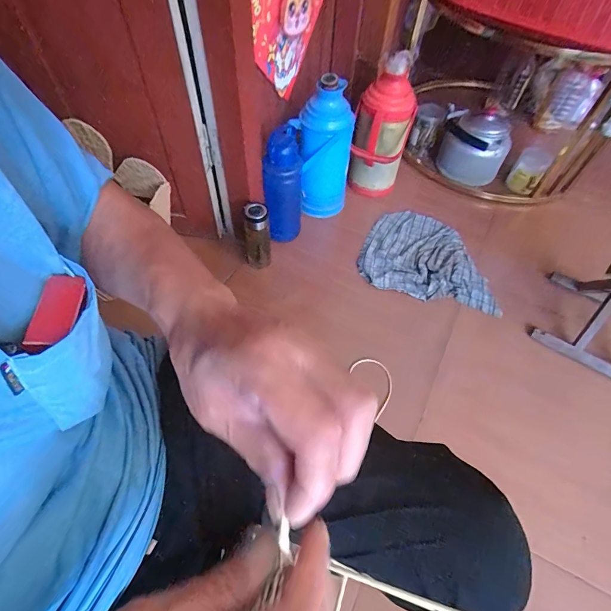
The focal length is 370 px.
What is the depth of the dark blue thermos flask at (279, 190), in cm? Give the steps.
Opposite edges: (283, 123), (282, 242)
Real size ≈ 31.6 cm
Size in the image = √((283 − 282)² + (242 − 123)²) = 119 px
Depth = focal length × real size / size in the image = 370 × 31.6 / 119 = 98.3 cm
